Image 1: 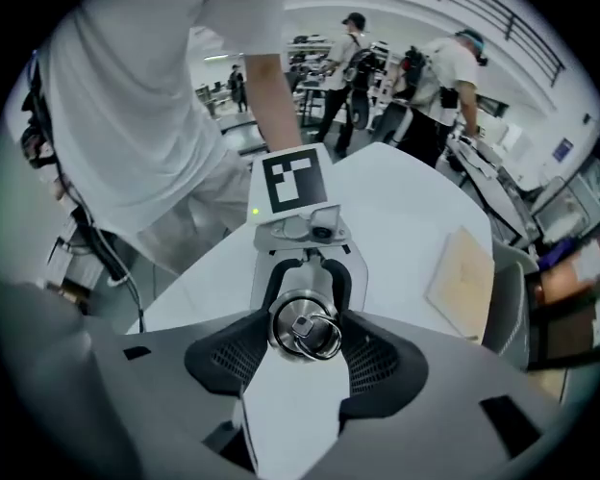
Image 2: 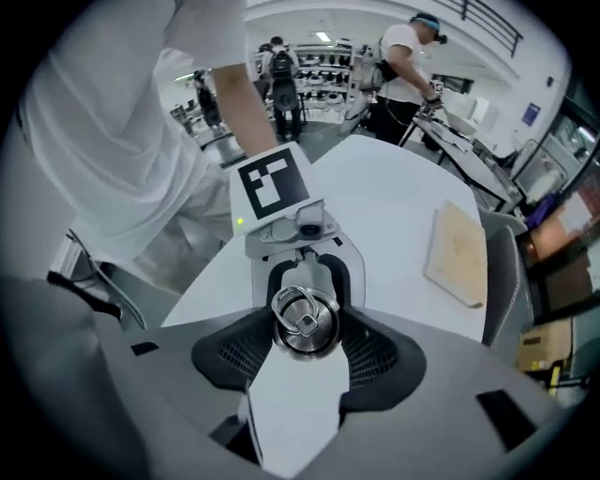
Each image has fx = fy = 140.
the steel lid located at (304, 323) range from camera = 9 centimeters
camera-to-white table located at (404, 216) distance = 30 centimeters
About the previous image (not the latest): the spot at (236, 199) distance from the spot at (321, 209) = 40 centimeters
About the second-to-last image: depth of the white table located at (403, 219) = 31 centimeters
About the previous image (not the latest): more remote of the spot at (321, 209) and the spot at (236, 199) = The spot at (236, 199)
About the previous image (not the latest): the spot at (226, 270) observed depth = 26 centimeters
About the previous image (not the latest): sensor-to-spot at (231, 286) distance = 25 centimeters
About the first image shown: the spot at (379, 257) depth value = 26 centimeters
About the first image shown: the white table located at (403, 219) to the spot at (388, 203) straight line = 5 centimeters
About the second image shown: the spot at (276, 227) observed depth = 13 centimeters
